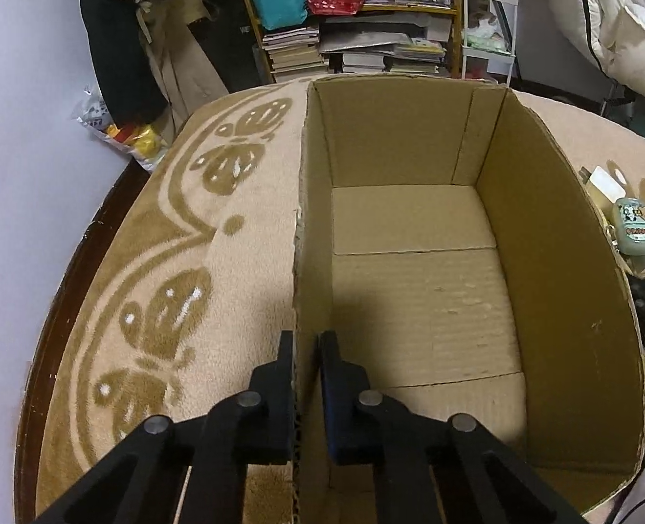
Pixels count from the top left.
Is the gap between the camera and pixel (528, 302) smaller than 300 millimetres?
Yes

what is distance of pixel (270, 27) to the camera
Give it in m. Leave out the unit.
0.753

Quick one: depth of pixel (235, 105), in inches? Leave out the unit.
17.3

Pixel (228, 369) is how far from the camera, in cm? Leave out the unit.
20.9

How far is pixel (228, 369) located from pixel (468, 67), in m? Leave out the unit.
1.256

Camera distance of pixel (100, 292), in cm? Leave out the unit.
27.9

